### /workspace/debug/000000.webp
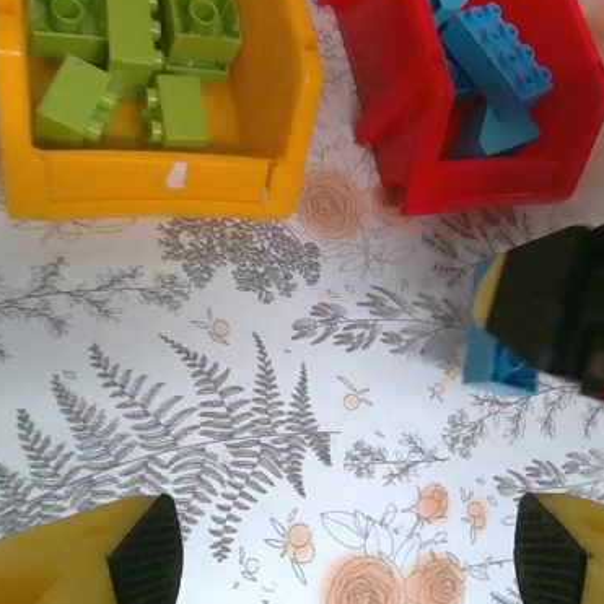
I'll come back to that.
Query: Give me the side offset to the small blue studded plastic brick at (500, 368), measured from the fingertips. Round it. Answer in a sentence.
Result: Measured sideways from the fingers, the position of the small blue studded plastic brick at (500, 368) is 7 cm right.
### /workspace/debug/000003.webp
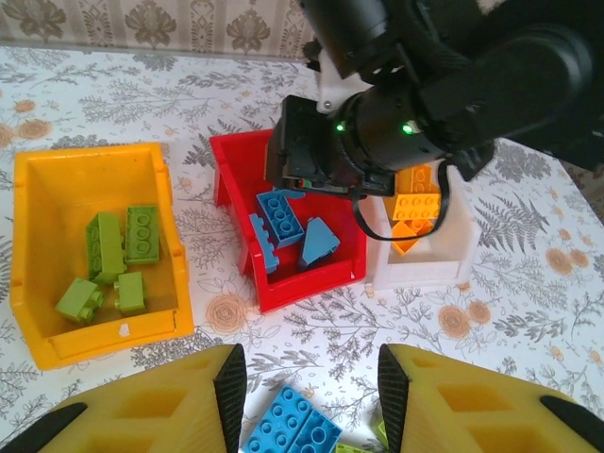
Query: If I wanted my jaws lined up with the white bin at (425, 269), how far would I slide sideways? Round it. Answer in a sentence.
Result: In the left-right direction, the white bin at (425, 269) is displaced from the claw by 13 cm right.
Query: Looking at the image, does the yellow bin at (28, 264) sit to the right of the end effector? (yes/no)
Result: no
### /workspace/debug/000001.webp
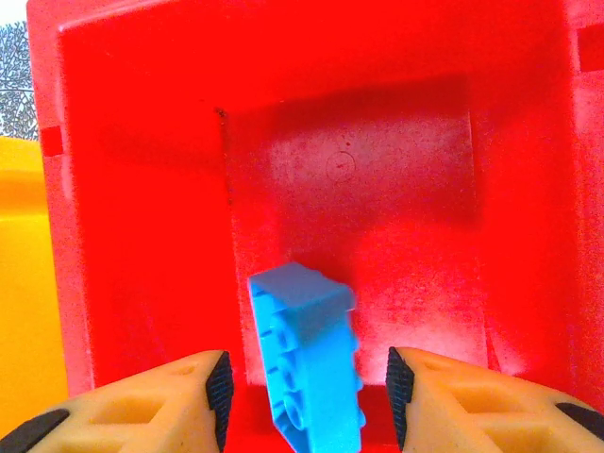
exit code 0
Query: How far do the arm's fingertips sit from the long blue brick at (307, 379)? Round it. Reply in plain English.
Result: Straight-line range from the fingertips to the long blue brick at (307, 379): 2 cm.
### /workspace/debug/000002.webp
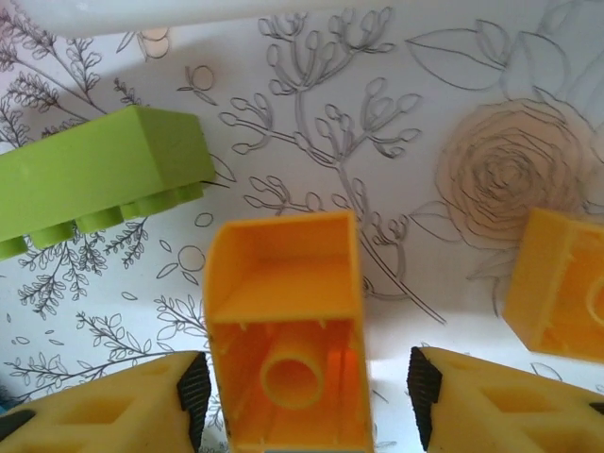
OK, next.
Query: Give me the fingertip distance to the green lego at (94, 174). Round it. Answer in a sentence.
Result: The gap from the gripper tips to the green lego at (94, 174) is around 7 cm.
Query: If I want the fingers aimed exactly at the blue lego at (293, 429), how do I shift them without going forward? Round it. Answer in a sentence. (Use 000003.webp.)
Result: The end effector points straight at the blue lego at (293, 429) after shifting 1 cm left and 22 cm down.
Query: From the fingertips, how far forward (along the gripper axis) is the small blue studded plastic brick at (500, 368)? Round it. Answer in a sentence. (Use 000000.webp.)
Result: The axial distance from the jaws to the small blue studded plastic brick at (500, 368) is 18 cm.
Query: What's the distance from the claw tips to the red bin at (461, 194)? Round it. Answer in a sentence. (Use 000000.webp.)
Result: Measured at the fingertips, my distance to the red bin at (461, 194) is 26 cm.
